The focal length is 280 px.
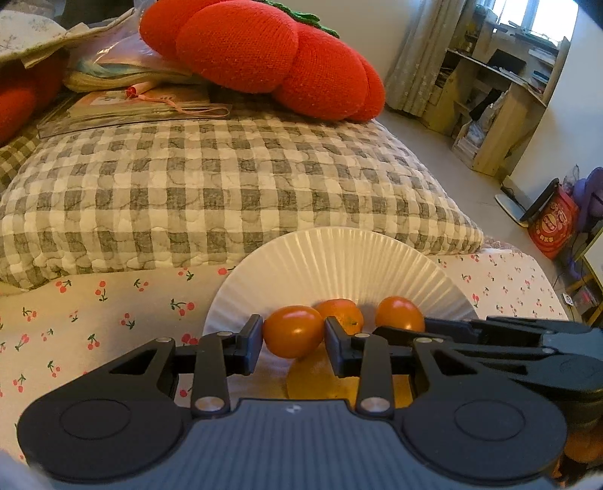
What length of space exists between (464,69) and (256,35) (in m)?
2.183

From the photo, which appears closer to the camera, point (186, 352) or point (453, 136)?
point (186, 352)

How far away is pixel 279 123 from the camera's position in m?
0.289

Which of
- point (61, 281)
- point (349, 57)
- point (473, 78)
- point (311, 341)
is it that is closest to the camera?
point (311, 341)

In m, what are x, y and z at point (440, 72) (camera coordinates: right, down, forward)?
(1.116, -1.411, 1.574)

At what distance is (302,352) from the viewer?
0.142 m

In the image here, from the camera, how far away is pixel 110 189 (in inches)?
7.25

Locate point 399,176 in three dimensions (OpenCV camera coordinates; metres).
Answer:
(0.115, -0.089, 0.280)

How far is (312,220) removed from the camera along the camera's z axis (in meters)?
0.239

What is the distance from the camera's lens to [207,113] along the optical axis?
10.89 inches

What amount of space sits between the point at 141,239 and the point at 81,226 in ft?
0.177

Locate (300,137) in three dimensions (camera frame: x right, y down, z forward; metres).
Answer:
(0.008, -0.126, 0.275)

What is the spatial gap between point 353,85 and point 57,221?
12.94 inches

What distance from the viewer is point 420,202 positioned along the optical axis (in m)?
0.278

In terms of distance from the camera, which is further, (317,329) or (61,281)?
(61,281)

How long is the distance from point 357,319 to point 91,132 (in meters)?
0.313

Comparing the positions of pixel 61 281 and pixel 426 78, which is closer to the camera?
pixel 61 281

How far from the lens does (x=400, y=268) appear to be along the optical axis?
223mm

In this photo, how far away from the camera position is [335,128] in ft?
1.027

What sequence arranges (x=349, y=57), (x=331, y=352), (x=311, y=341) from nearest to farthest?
(x=331, y=352) → (x=311, y=341) → (x=349, y=57)

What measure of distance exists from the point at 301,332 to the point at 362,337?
42 millimetres

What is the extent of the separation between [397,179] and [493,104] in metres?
1.639

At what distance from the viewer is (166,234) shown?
8.00 inches
